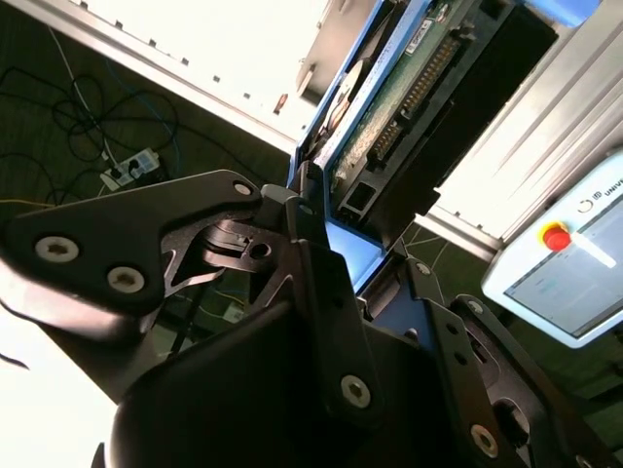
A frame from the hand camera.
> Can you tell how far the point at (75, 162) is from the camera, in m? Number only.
1.418
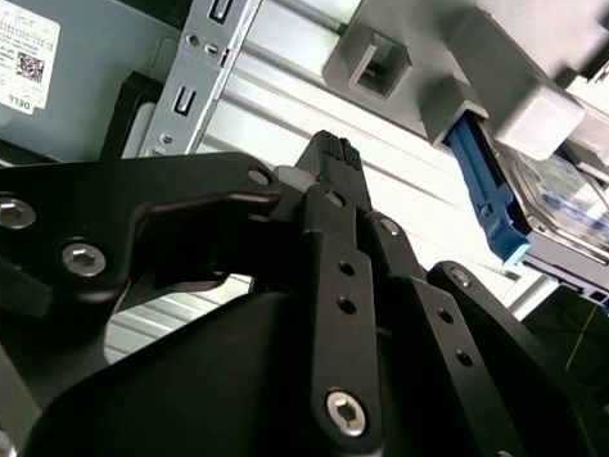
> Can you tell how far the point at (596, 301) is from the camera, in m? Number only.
0.258
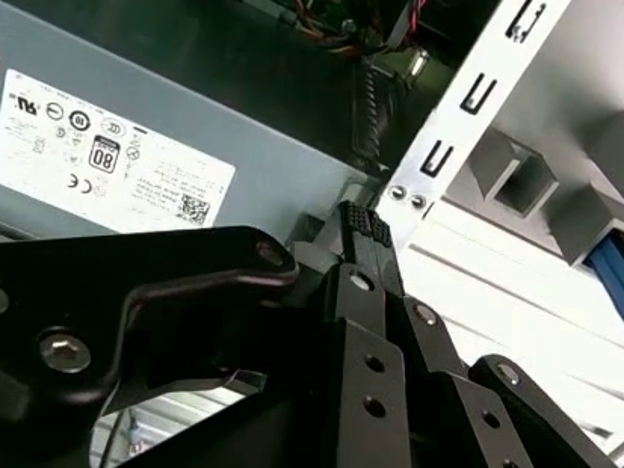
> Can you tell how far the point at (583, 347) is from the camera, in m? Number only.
0.431
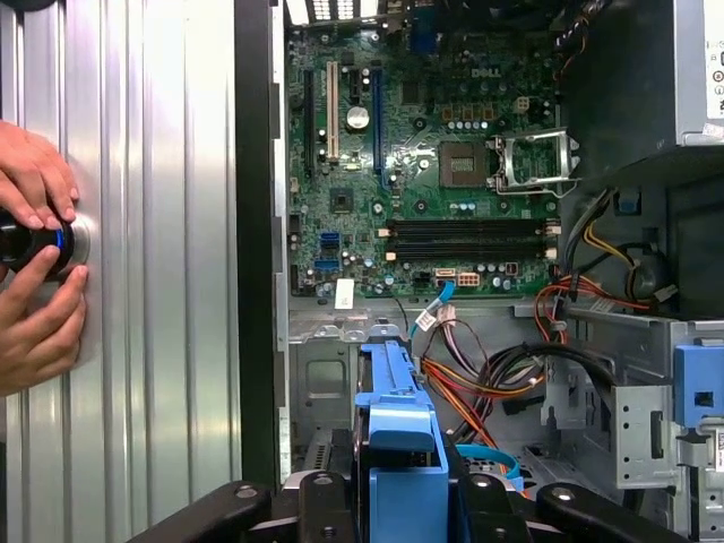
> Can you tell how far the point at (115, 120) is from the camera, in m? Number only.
0.418
